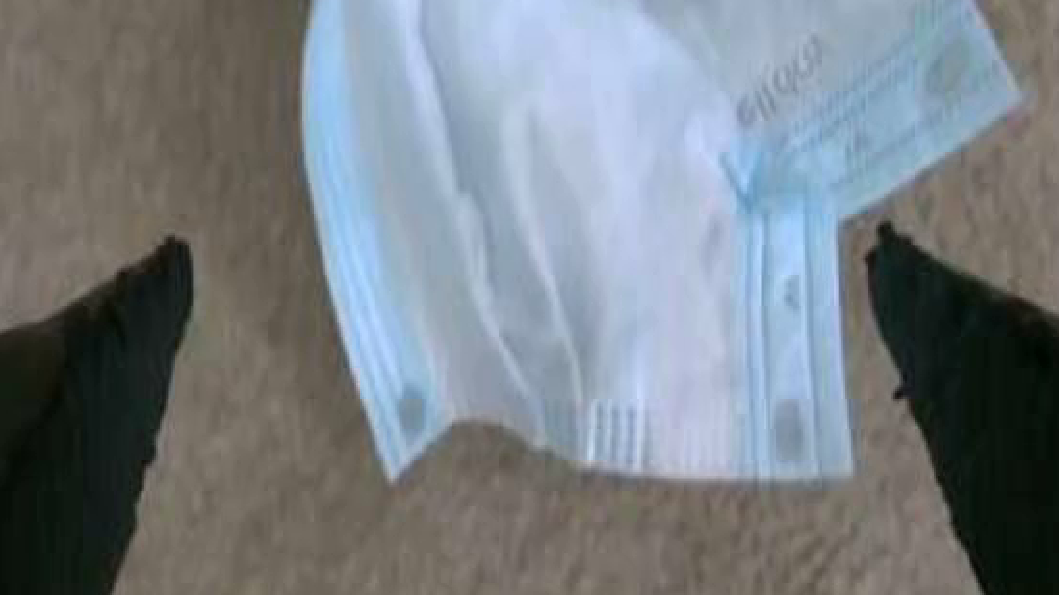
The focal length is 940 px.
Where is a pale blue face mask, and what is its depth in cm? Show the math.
Pixel: (607, 176)
Edge pixels: (304, 95), (1004, 59)
Size in pixels = √((1004 - 304)² + (95 - 59)²) = 701 px
Actual size ≈ 10.9 cm
Depth = focal length × actual size / size in pixels = 940 × 10.9 / 701 = 14.6 cm
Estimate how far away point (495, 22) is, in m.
0.14
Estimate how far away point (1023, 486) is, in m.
0.10
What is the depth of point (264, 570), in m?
0.18
